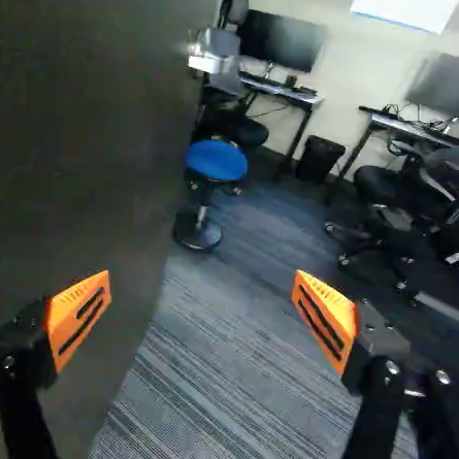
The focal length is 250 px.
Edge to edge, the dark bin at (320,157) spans 0.31m.
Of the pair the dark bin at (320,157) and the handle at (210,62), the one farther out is the dark bin.
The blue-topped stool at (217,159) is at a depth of 1.20m.
